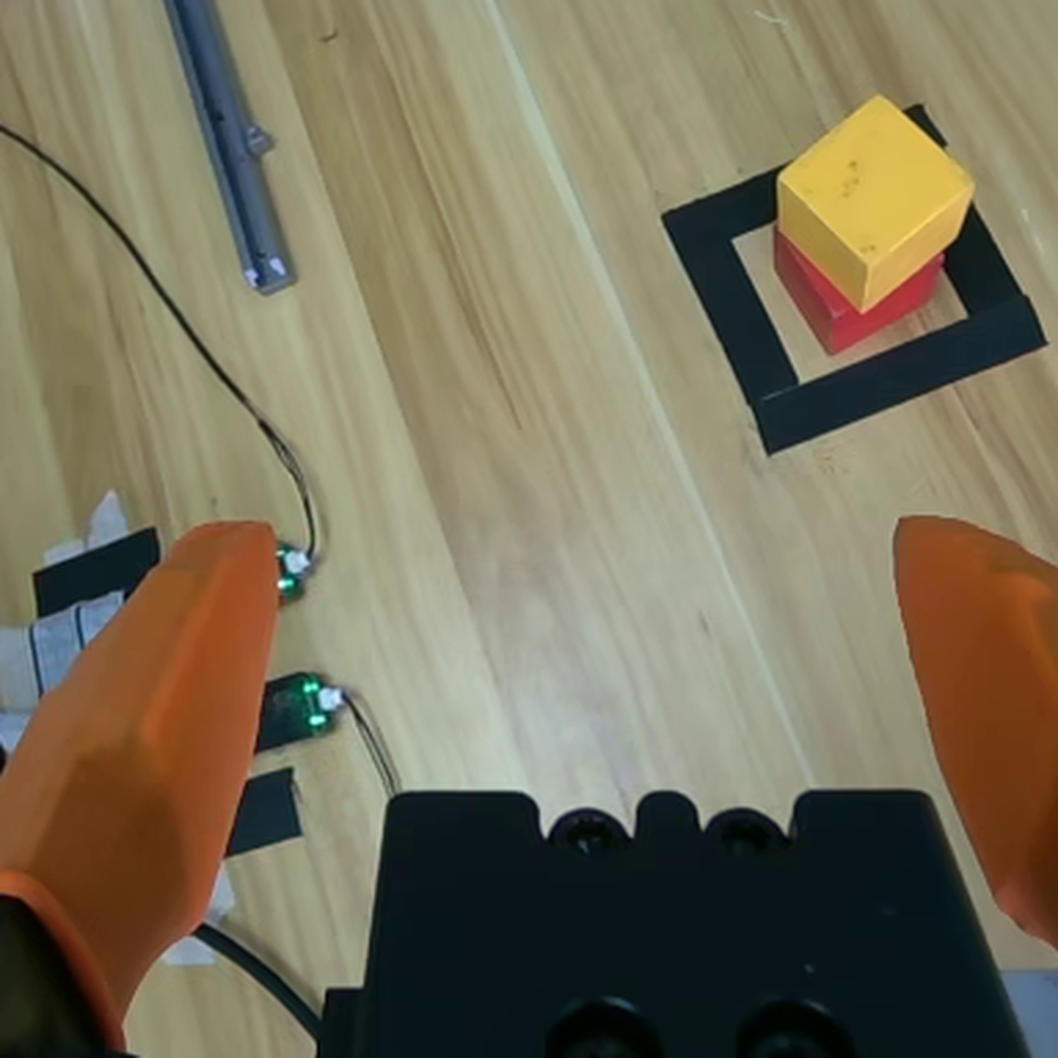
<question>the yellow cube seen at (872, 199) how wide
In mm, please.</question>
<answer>47 millimeters</answer>
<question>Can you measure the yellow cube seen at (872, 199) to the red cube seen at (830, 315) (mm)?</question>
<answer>50 millimeters</answer>
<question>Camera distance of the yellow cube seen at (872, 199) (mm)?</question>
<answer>308 millimeters</answer>
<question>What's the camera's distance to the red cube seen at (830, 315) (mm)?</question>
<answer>350 millimeters</answer>
